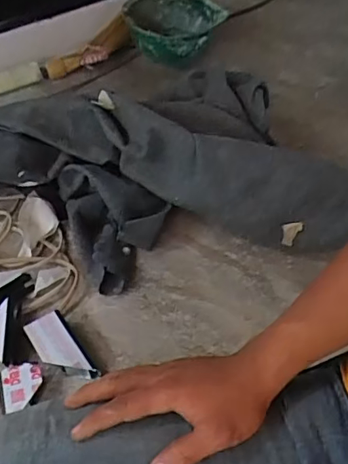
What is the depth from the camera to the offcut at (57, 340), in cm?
77.0
